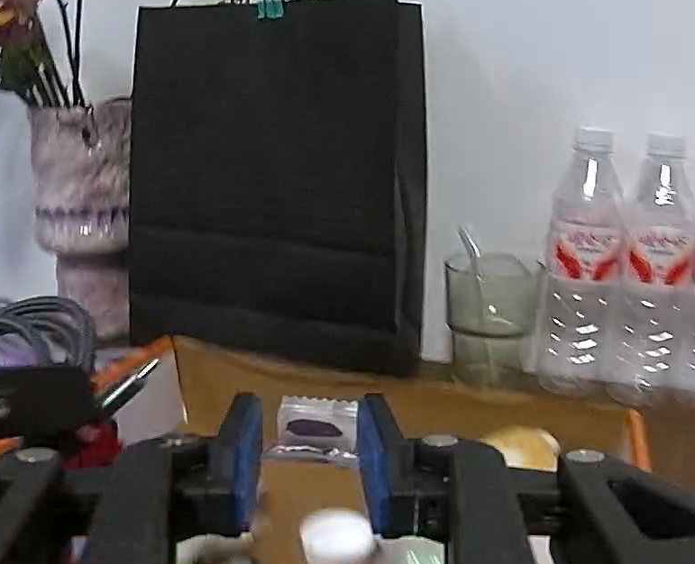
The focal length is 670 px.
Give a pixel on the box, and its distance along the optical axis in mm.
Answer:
(635, 437), 350 mm

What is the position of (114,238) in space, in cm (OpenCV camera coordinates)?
(-22.7, -4.1, 62.5)

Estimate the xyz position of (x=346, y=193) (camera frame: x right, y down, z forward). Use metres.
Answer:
(-0.001, -0.068, 0.514)

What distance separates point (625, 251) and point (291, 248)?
0.273m

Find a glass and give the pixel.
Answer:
(490, 318)

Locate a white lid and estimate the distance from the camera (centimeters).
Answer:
(336,539), 35.4 centimeters

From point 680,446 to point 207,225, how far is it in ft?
1.416

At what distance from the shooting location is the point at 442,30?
0.562 metres

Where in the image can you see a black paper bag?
(274, 189)

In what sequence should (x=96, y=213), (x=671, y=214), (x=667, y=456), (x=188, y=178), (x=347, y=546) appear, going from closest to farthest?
1. (x=347, y=546)
2. (x=667, y=456)
3. (x=671, y=214)
4. (x=188, y=178)
5. (x=96, y=213)

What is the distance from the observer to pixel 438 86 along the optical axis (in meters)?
0.579

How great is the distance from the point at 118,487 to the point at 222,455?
23mm

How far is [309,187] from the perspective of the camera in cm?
52.6

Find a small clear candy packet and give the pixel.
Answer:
[312,425]

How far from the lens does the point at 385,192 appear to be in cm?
50.1

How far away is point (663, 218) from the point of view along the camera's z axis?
496 mm

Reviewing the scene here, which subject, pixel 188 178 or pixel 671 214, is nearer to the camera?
pixel 671 214

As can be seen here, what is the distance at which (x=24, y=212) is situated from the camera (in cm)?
80.5

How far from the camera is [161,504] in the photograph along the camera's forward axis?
0.078m

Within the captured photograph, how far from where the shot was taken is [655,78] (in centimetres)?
50.7

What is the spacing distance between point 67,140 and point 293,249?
251mm

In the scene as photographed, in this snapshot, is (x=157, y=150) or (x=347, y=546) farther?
(x=157, y=150)
